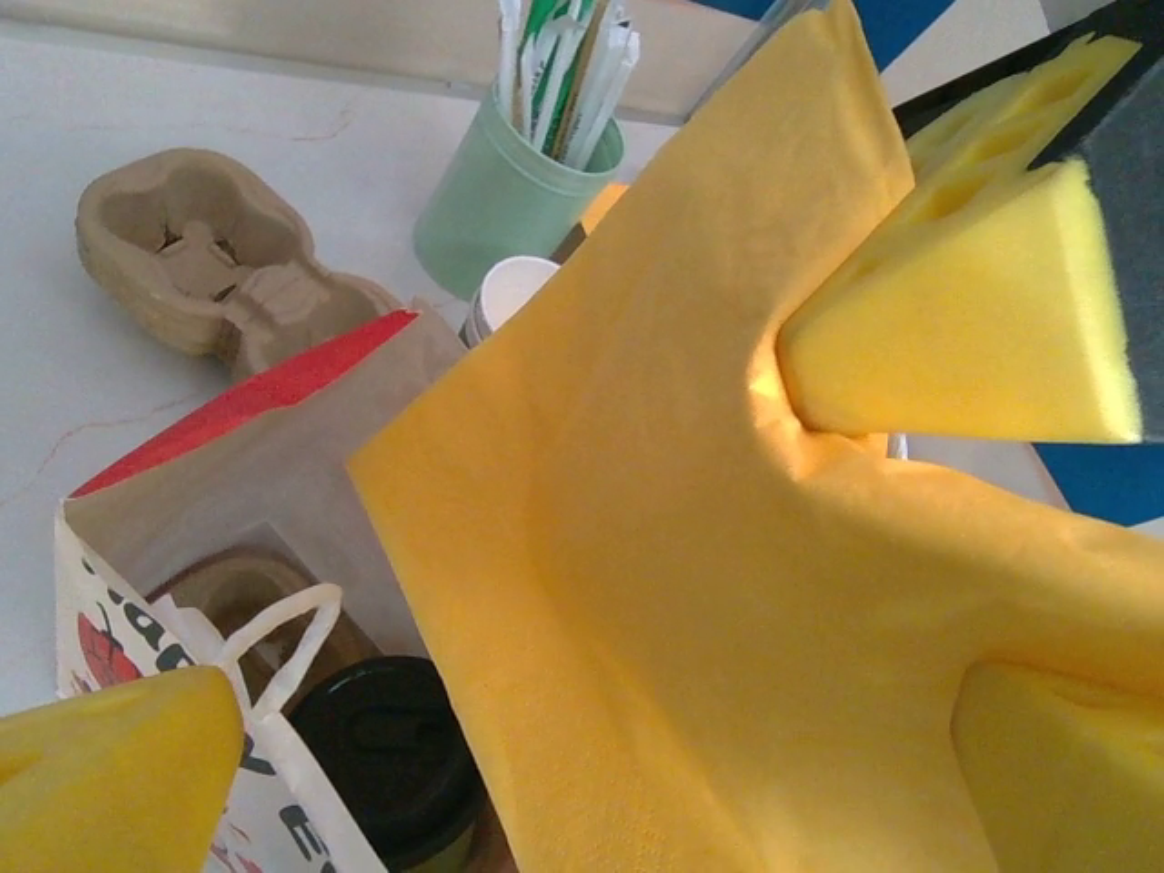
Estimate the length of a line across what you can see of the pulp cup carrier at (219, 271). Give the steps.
True size ~ 11.2 cm
Opposite edges: (159, 340), (283, 200)
Size in the image = sqrt((283 - 159)**2 + (340 - 200)**2) = 187 px
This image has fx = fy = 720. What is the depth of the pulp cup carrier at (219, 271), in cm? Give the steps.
Distance = focal length * true size / size in the image = 720 * 11.2 / 187 = 43.1 cm
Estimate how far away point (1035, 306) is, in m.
0.080
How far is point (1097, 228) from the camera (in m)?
0.078
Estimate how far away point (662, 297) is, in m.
0.112
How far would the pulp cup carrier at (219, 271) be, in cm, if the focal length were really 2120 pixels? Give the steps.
Distance = focal length * true size / size in the image = 2120 * 11.2 / 187 = 127.0 cm
